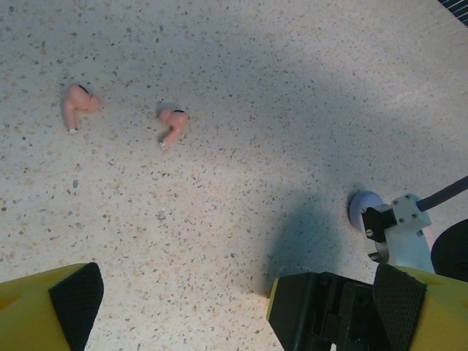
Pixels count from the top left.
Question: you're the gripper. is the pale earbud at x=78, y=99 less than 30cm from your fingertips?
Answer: yes

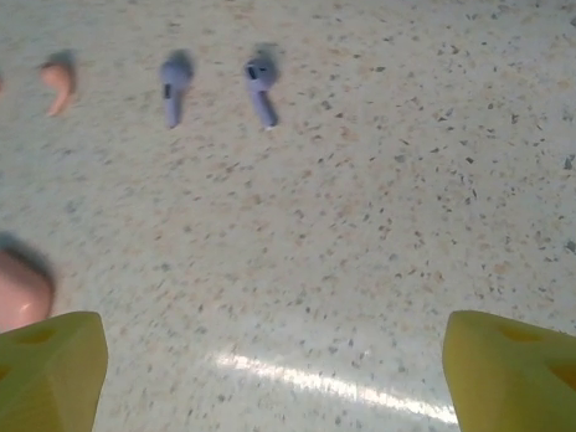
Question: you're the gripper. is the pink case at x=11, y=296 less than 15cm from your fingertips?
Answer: no

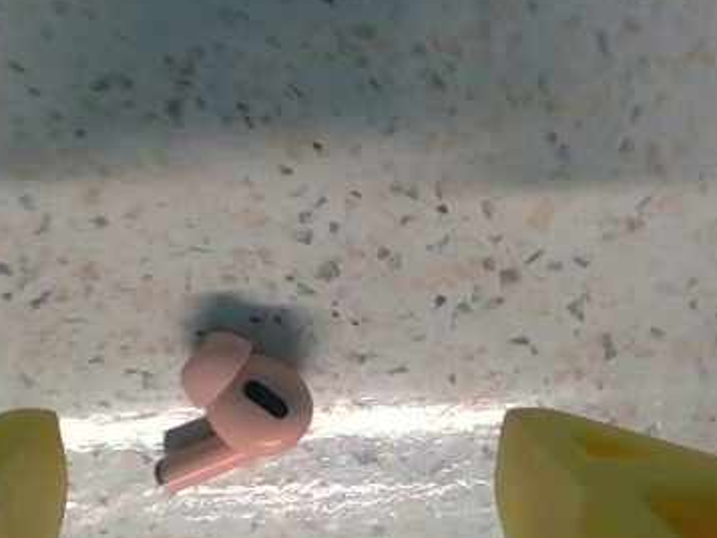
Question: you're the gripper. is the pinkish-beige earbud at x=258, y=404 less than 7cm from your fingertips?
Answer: yes

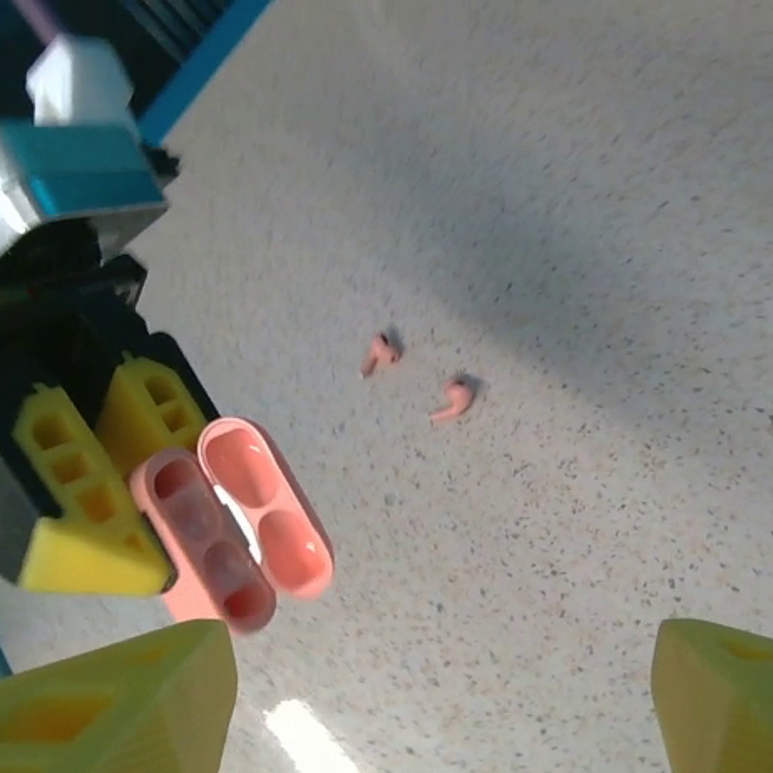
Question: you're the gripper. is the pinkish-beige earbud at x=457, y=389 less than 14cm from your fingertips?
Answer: no

